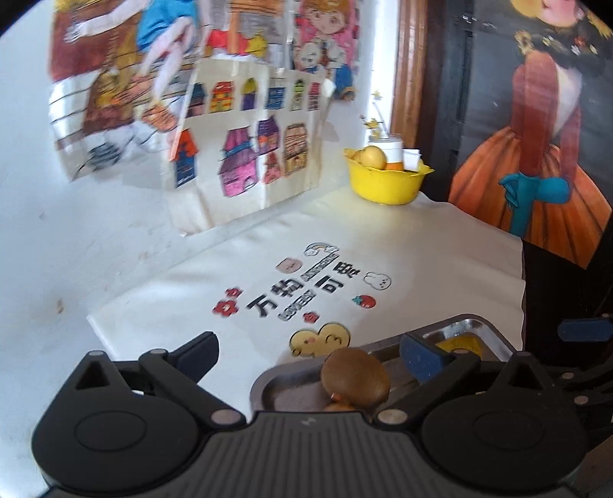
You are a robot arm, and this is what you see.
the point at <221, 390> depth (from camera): 25.1 cm
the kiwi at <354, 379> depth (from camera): 21.9 cm
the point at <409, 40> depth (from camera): 52.3 cm
